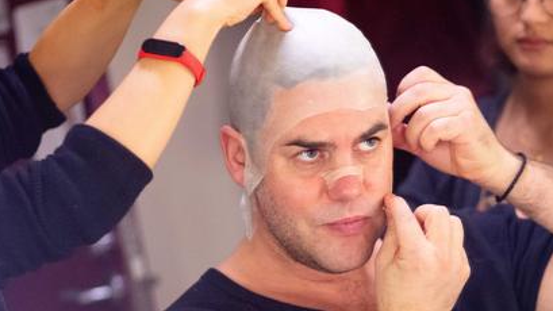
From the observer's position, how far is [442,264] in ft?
3.46

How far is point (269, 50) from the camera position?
3.74 feet

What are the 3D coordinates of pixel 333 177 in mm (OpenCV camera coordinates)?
(72, 28, 1114)

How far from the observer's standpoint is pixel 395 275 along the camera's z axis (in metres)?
1.05

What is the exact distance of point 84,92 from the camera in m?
1.30

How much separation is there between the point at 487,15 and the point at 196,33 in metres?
1.11

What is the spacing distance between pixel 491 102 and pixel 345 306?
741 millimetres

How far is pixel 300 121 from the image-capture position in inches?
44.3

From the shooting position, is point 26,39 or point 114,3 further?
point 26,39

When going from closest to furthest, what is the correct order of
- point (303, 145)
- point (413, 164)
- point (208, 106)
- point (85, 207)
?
1. point (85, 207)
2. point (303, 145)
3. point (413, 164)
4. point (208, 106)

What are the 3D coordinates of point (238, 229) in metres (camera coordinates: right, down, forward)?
(-0.10, 0.19, 2.23)

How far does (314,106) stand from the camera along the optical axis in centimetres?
112

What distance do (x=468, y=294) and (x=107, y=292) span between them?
109 centimetres

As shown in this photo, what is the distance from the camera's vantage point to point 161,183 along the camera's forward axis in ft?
7.49

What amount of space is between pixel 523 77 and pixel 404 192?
1.10 feet

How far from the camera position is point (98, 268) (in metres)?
2.09

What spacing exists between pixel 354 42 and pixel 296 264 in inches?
12.3

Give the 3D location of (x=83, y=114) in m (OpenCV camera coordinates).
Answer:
(-0.44, -0.09, 1.96)

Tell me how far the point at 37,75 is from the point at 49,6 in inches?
27.6

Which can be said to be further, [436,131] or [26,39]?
[26,39]

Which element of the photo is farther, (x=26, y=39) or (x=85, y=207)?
(x=26, y=39)

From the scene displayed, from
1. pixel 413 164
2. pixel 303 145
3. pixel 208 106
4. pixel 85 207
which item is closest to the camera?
pixel 85 207

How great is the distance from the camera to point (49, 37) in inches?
49.9
